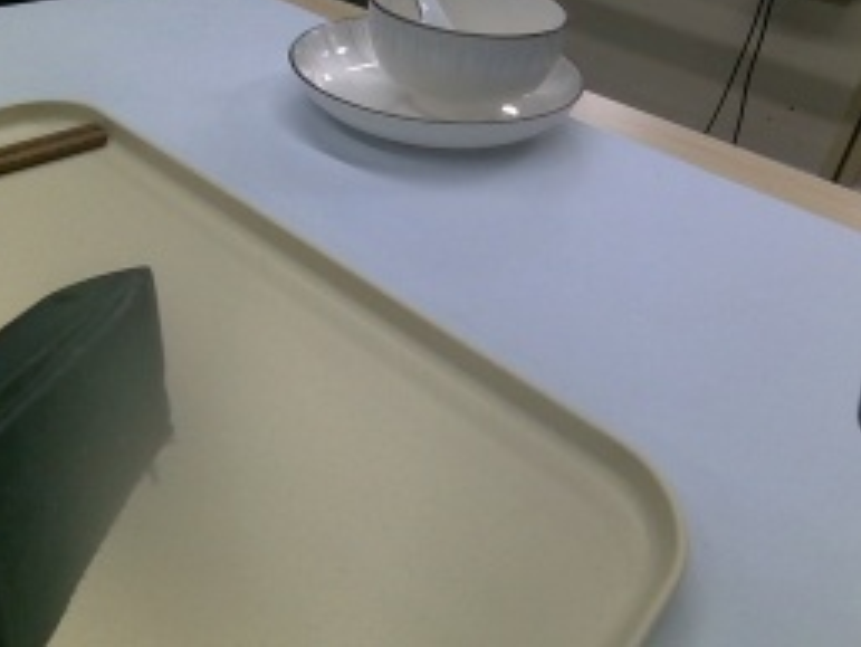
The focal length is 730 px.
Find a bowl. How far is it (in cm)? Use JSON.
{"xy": [470, 65], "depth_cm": 38.1}
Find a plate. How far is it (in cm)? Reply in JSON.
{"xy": [353, 72], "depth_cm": 46.7}
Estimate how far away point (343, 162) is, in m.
0.390
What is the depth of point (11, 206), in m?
0.317
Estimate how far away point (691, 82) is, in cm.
166.9
